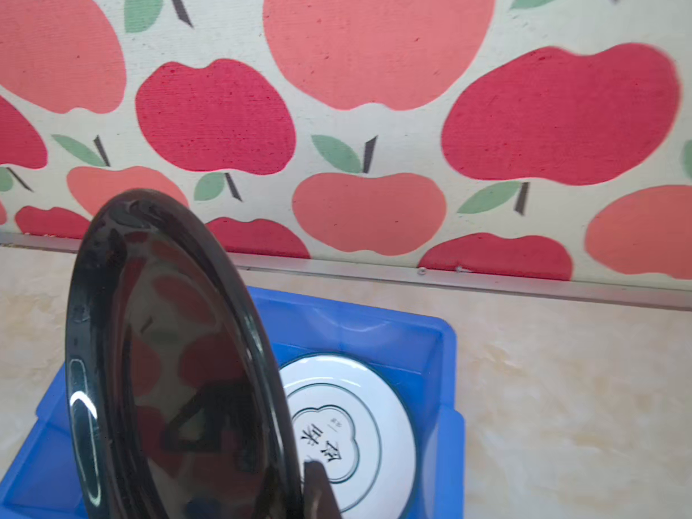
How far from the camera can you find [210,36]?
345 mm

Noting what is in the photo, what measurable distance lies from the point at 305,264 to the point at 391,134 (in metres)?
0.218

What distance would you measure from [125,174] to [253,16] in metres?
0.278

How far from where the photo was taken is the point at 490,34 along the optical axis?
1.093ft

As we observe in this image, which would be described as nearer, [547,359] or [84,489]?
[84,489]

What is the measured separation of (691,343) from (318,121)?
453 mm

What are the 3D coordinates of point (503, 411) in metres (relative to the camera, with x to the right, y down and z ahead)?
(0.158, 0.147, 0.417)

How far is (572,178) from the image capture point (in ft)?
1.393

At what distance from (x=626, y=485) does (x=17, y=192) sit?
0.825 m

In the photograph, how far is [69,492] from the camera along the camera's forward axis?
0.341m

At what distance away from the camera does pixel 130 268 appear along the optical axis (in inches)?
4.92

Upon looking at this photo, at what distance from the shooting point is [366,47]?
0.347 meters

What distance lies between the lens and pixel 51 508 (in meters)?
0.320

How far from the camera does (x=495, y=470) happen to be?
385mm

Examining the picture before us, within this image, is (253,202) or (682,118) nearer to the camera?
(682,118)

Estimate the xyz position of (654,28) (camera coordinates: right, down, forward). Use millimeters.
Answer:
(226, -161, 323)

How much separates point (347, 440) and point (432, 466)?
0.099m

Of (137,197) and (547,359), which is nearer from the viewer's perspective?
(137,197)

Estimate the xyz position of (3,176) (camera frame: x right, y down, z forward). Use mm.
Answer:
(-512, -117, 502)

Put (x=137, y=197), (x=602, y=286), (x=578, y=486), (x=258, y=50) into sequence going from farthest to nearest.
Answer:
(x=602, y=286) > (x=578, y=486) > (x=258, y=50) > (x=137, y=197)

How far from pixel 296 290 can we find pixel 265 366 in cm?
42.5

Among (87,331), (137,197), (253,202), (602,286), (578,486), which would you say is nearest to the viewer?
(137,197)

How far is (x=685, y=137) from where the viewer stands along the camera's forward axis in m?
0.384
